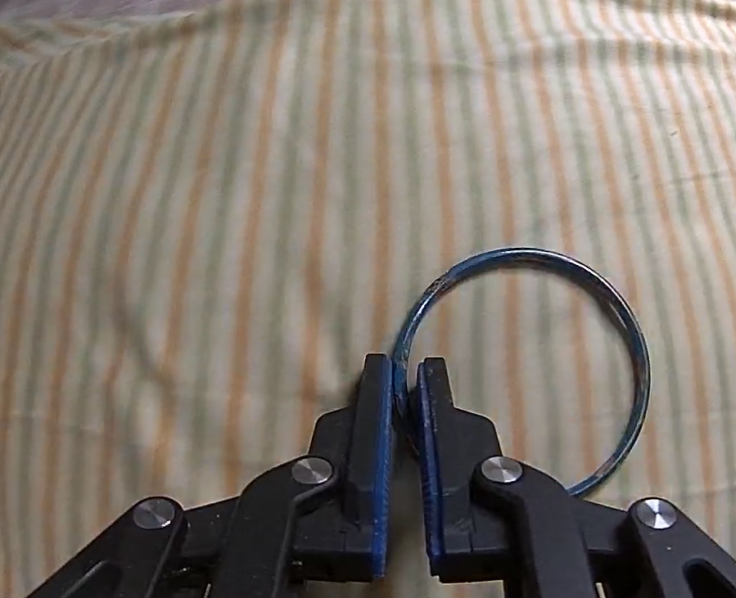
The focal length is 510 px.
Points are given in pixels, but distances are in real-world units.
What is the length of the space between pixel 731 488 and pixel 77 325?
0.638ft

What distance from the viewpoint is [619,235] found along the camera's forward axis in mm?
138

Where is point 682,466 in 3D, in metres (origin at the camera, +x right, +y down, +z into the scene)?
(0.086, 0.050, 0.116)

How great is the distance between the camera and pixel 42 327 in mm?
126

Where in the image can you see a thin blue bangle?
(609, 304)

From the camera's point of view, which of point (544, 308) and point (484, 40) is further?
point (484, 40)

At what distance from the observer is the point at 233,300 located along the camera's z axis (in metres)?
0.131

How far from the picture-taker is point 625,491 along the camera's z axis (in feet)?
0.377

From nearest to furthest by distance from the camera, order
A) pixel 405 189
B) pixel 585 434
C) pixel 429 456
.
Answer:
pixel 429 456 < pixel 585 434 < pixel 405 189

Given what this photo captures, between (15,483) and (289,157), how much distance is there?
129 mm

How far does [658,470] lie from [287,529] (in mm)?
102

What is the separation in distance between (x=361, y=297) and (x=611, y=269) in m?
0.073

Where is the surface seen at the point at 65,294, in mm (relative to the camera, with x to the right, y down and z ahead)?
(-89, 1, 130)

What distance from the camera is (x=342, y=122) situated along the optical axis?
0.487ft

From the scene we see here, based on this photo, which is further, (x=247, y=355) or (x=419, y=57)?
(x=419, y=57)

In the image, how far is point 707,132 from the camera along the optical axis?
15.0cm

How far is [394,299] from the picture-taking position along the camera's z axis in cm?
13.2

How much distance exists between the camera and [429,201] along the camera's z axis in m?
0.140
